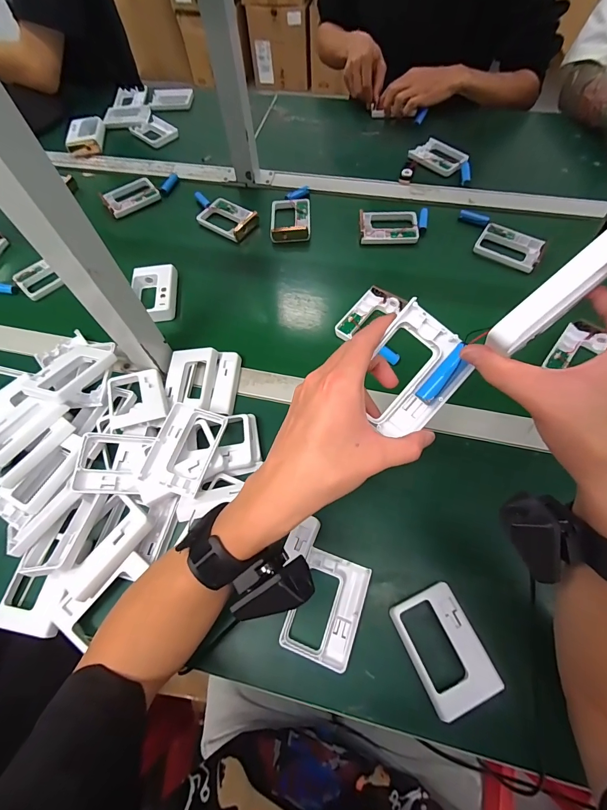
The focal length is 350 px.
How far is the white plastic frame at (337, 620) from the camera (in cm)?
35.4
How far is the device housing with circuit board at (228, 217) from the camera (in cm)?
62.8
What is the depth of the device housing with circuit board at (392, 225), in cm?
60.2
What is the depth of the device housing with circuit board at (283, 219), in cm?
61.9
